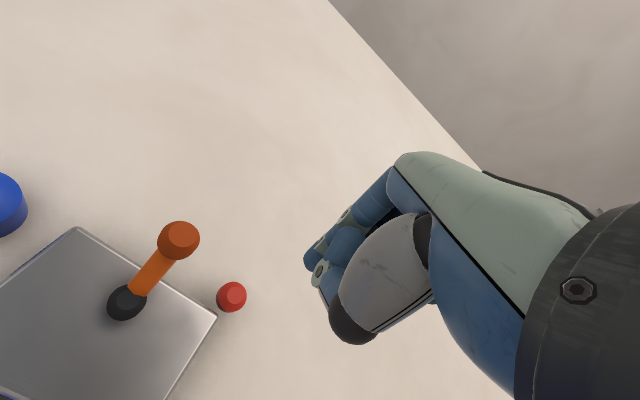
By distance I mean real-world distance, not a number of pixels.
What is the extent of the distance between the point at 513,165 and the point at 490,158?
0.15 meters

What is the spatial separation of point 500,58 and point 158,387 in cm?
184.6

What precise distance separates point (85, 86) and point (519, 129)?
197.8cm

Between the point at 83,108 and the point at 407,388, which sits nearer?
the point at 83,108

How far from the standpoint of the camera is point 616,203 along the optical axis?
1711 mm

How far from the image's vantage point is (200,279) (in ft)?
0.95

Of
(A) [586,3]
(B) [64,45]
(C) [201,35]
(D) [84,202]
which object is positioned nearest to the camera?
(D) [84,202]

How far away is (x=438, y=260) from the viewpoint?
6.4 cm

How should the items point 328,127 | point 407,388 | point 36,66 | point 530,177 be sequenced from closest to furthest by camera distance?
point 36,66 < point 407,388 < point 328,127 < point 530,177

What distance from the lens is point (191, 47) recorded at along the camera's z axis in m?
0.42

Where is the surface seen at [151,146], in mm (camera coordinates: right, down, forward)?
(-197, -62, 319)

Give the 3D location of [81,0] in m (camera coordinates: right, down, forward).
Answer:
(-0.301, -0.252, 0.344)

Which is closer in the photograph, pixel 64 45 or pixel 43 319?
pixel 43 319

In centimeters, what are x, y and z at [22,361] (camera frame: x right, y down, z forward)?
(-18.6, 10.1, 17.0)

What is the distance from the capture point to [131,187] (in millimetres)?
288

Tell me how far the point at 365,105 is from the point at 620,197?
2.02 m

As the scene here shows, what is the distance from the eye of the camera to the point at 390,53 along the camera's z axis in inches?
62.49

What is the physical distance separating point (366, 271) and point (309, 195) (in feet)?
1.18

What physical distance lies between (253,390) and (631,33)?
1.96 meters

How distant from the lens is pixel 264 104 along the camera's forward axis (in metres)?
0.46

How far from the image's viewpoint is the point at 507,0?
1.27 metres

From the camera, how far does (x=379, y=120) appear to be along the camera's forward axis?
0.69 meters

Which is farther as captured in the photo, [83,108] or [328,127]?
[328,127]
